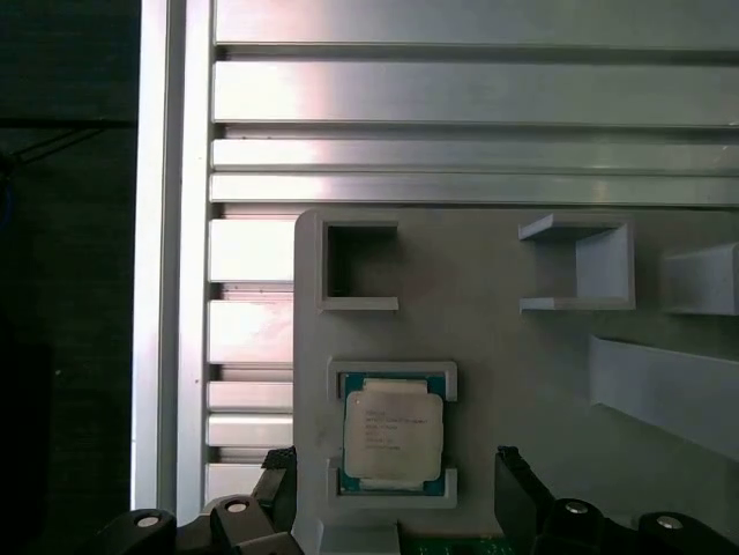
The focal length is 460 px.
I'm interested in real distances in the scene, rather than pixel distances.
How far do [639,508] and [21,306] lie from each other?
4.209 ft

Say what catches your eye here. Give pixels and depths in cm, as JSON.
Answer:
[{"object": "grey fixture", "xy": [495, 382], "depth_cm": 21.7}]

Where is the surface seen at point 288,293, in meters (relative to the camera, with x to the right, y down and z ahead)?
(-0.039, 0.005, 0.227)

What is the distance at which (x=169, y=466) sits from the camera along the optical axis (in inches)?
8.84

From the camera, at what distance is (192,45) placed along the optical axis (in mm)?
229

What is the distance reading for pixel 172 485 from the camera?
224 millimetres

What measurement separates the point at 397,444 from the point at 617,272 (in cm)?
11.7

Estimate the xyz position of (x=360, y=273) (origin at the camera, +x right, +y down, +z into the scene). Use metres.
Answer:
(-0.003, -0.004, 0.219)

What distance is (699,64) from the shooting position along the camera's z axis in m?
0.23

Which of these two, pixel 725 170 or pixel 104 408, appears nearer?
pixel 725 170

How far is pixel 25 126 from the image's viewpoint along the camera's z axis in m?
0.88

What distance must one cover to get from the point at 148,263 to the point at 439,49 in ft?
0.59

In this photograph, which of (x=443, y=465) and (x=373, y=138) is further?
(x=373, y=138)

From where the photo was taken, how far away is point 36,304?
1.08 meters

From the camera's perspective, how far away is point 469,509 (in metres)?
0.21

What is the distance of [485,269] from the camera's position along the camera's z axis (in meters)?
0.22

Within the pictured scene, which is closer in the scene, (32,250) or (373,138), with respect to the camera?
(373,138)

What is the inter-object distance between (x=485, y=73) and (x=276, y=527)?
220 millimetres
